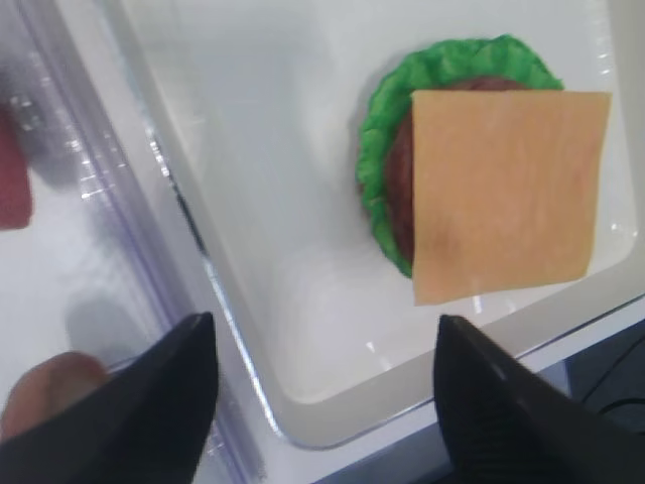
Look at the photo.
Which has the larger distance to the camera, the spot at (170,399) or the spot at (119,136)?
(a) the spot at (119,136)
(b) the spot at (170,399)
a

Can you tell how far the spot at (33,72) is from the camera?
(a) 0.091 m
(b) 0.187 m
b

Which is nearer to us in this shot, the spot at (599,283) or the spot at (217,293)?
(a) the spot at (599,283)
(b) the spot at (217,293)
b

